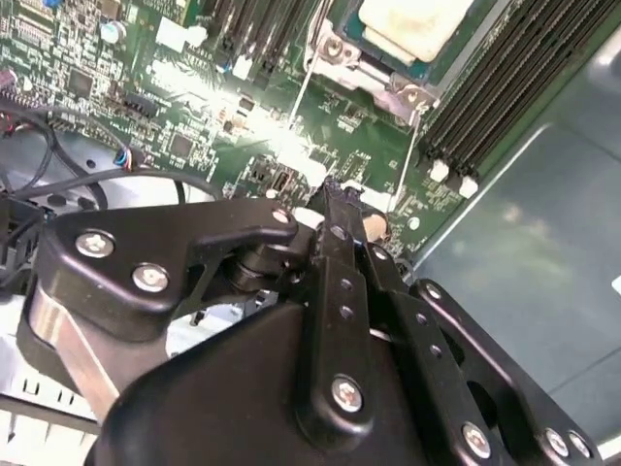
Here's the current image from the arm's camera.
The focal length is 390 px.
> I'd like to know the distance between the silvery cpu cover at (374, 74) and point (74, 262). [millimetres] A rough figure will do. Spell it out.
one hundred sixty-six millimetres
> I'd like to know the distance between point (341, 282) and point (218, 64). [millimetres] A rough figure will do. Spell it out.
one hundred thirty-five millimetres
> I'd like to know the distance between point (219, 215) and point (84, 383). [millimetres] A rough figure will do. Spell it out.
forty-nine millimetres
